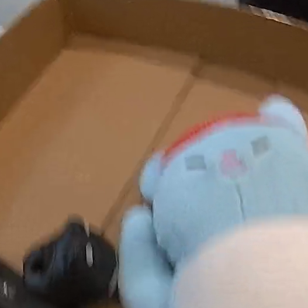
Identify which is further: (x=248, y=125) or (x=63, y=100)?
(x=63, y=100)

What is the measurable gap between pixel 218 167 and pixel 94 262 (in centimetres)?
9.3

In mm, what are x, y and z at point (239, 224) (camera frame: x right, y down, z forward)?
(44, 33, 178)

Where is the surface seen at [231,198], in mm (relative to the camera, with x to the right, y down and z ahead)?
(40, 21, 186)

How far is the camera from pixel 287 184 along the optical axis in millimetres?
189

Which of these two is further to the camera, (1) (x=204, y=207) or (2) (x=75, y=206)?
(2) (x=75, y=206)

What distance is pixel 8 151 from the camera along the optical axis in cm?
33.6

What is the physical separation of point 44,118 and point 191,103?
14.7cm

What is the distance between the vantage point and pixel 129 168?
0.311 meters

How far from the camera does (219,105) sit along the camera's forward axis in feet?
1.152

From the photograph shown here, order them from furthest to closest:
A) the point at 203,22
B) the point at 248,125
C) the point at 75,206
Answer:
the point at 203,22
the point at 75,206
the point at 248,125

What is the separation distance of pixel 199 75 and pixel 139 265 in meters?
0.236

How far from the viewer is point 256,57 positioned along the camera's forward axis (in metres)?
0.365

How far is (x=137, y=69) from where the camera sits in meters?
0.393

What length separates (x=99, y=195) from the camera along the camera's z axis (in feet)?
0.973

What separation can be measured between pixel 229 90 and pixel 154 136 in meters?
0.099

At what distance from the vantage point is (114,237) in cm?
27.1

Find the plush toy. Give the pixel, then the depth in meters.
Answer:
[254, 270], 0.163 meters
